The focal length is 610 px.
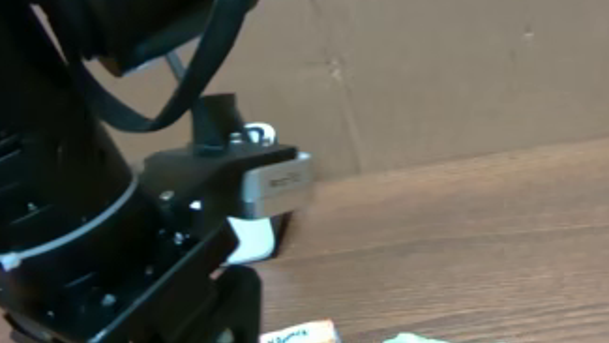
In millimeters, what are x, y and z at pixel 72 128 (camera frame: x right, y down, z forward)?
(-74, -14, 208)

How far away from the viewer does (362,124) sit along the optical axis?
63.7 centimetres

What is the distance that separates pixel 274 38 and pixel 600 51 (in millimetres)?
316

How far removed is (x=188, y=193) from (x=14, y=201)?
0.199 feet

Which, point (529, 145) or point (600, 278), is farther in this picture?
point (529, 145)

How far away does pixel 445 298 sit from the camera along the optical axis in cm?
41.4

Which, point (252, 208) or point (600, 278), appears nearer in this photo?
point (252, 208)

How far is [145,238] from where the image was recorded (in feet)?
0.746

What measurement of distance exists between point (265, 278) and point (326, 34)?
0.249 m

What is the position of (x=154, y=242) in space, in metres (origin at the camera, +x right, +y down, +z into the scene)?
(-0.053, 0.026, 0.227)

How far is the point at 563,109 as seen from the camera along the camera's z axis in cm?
56.9

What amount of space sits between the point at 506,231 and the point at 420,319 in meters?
0.118

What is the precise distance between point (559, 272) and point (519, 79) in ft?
0.768

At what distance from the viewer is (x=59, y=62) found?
20.8 centimetres

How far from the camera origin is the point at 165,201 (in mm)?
240

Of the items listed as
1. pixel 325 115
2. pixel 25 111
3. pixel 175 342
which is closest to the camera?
pixel 25 111

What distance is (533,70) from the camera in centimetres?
56.2

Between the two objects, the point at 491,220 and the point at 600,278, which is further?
the point at 491,220

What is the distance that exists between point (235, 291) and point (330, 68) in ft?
1.360

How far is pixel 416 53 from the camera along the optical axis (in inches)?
23.18

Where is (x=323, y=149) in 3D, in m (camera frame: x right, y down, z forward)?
(0.023, -0.024, 0.661)

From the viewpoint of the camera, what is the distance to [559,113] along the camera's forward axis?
22.50 inches

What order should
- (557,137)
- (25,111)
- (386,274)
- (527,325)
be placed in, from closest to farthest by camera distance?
(25,111) < (527,325) < (386,274) < (557,137)
